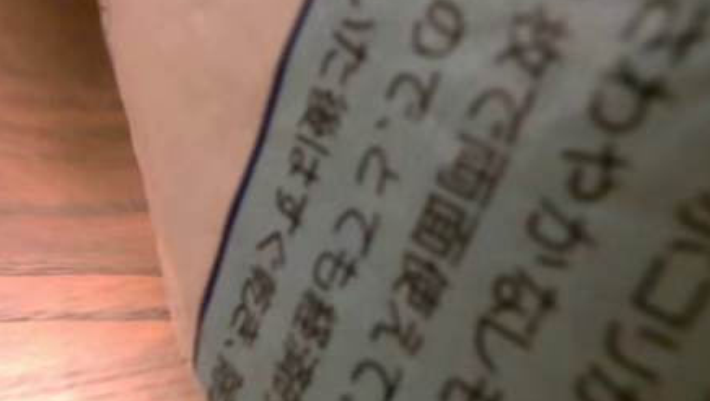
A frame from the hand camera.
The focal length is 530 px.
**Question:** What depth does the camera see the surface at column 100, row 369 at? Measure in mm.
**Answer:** 177

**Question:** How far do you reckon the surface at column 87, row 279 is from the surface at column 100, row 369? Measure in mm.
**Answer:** 32

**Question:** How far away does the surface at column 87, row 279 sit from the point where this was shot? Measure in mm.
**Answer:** 172

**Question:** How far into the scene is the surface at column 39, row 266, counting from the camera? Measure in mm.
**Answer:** 165

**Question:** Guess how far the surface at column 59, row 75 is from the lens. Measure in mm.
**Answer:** 161

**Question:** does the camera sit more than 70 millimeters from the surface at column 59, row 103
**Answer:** Yes

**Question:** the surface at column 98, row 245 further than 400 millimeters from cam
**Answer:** No

